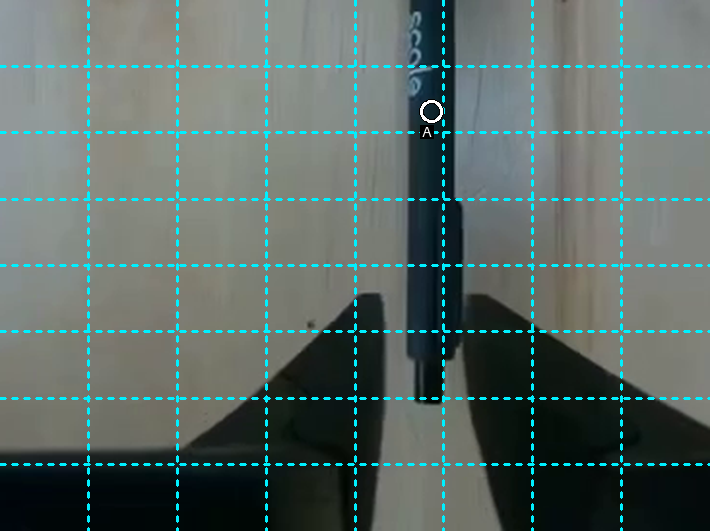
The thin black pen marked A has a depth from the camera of 5 inches.
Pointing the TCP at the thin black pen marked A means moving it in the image up.
